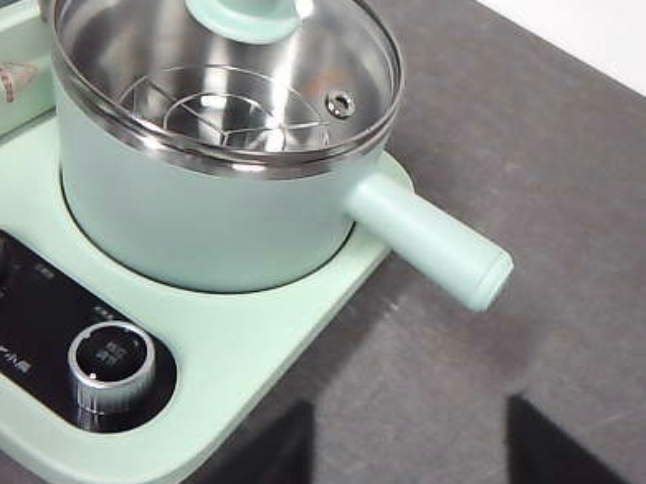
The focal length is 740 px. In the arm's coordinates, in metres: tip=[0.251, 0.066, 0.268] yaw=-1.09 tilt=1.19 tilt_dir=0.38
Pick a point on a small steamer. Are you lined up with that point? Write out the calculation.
Small steamer: at (207, 190)
Spot straight below the gripper: below the picture
Error right in the picture ≈ -0.058 m
Error up in the picture ≈ 0.167 m
Picture right, in the arm's axes = (cos(yaw), sin(yaw)) = (cos(-1.09), sin(-1.09)) = (0.462, -0.887)
Picture up, in the arm's axes = (-sin(yaw), cos(yaw)) = (0.887, 0.462)
Move = error right × picture right + error up × picture up = -0.058 × (0.462, -0.887) + 0.167 × (0.887, 0.462) = (0.121, 0.129) m
Goal = tip + move = (0.251, 0.066) + (0.121, 0.129) = (0.372, 0.195) m
Length of the move = √(0.121² + 0.129²) = 0.177 m
Lined up (within 0.02 m)? 0.177 ≥ 0.02, so no
